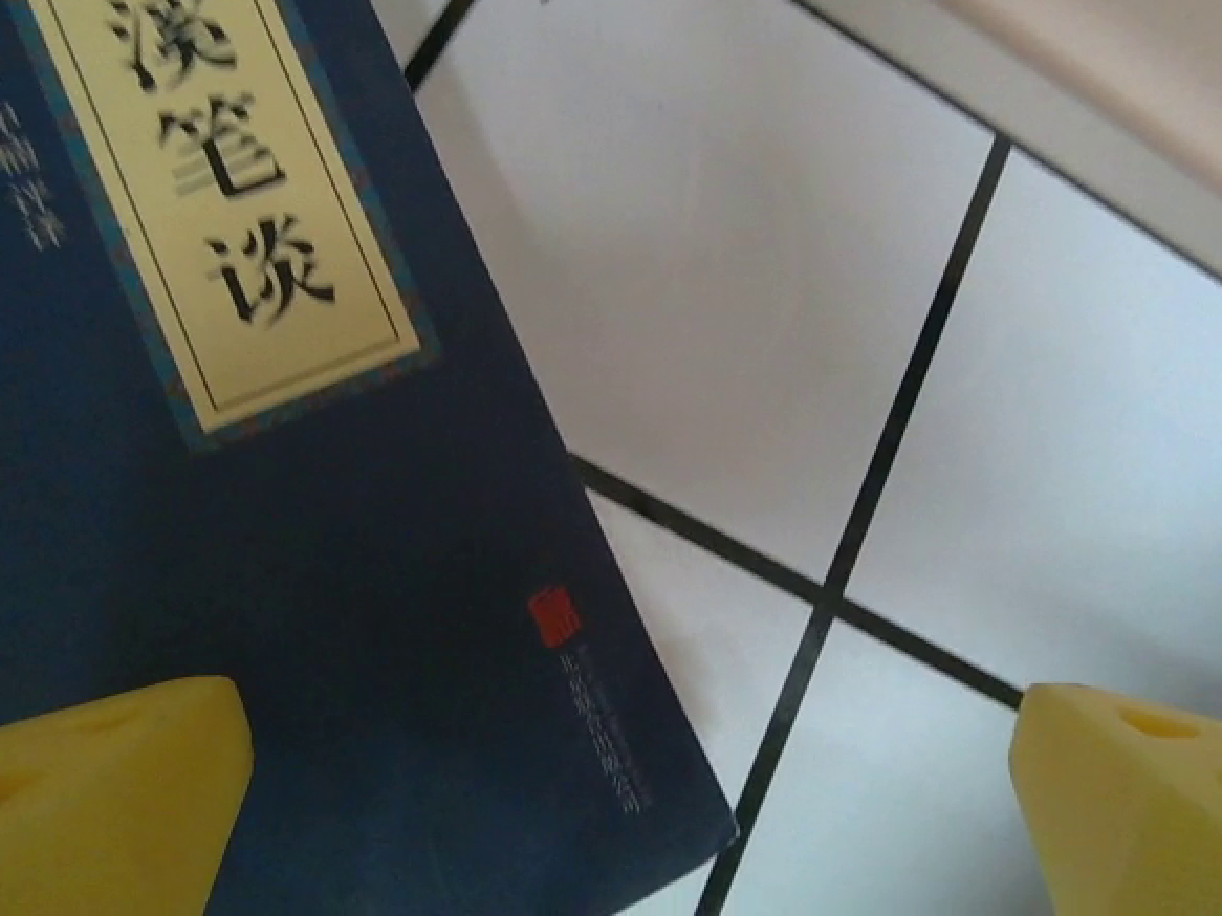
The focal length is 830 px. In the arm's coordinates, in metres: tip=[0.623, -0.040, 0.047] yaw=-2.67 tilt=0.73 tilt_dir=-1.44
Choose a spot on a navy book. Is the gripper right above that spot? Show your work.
Navy book: pixel (271, 455)
Going straight down, the gripper lands at: (587, 700)
Error right in the image ≈ -0.043 m
Error up in the image ≈ 0.032 m
Image right, in the arm's axes = (cos(yaw), sin(yaw)) = (cos(-2.67), sin(-2.67)) = (-0.891, -0.454)
Image up, in the arm's axes = (-sin(yaw), cos(yaw)) = (0.454, -0.891)
Move = error right × image right + error up × image up = -0.043 × (-0.891, -0.454) + 0.032 × (0.454, -0.891) = (0.053, -0.009) m
Goal = tip + move = (0.623, -0.040) + (0.053, -0.009) = (0.676, -0.049) m
Distance to move = √(0.053² + (-0.009)²) = 0.054 m
Lined up (within 0.02 m)? 0.054 ≥ 0.02, so no
